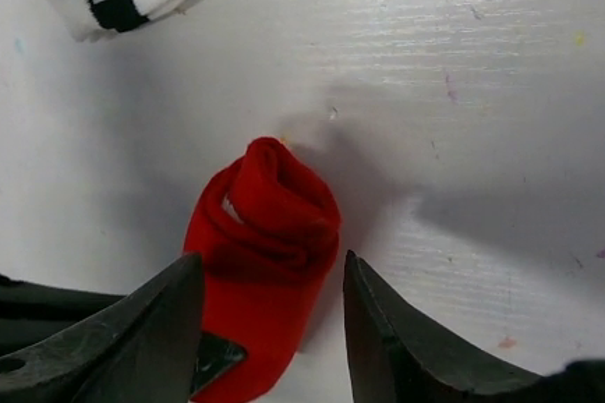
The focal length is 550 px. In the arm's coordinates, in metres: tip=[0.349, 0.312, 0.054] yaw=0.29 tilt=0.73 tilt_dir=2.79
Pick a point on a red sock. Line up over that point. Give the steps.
Red sock: at (266, 219)
Where the gripper would land: (299, 249)
Gap right in the image ≈ -0.006 m
Gap up in the image ≈ 0.010 m
Image right, in the arm's axes = (cos(yaw), sin(yaw)) = (cos(0.29), sin(0.29)) = (0.958, 0.286)
Image up, in the arm's axes = (-sin(yaw), cos(yaw)) = (-0.286, 0.958)
Move = gap right * image right + gap up * image up = -0.006 * (0.958, 0.286) + 0.010 * (-0.286, 0.958) = (-0.009, 0.008) m
New position = tip + move = (0.349, 0.312) + (-0.009, 0.008) = (0.340, 0.320) m
Distance to move = sqrt((-0.009)^2 + 0.008^2) = 0.012 m
Lined up before the move (within 0.02 m)? 0.012 < 0.02, so yes
